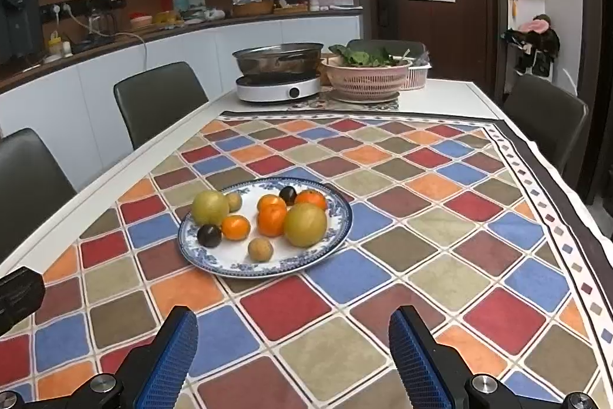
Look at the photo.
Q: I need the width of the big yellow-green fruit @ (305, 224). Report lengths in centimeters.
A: Approx. 4.7 cm.
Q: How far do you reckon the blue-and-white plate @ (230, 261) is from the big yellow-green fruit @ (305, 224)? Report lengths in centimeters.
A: Approx. 9.3 cm.
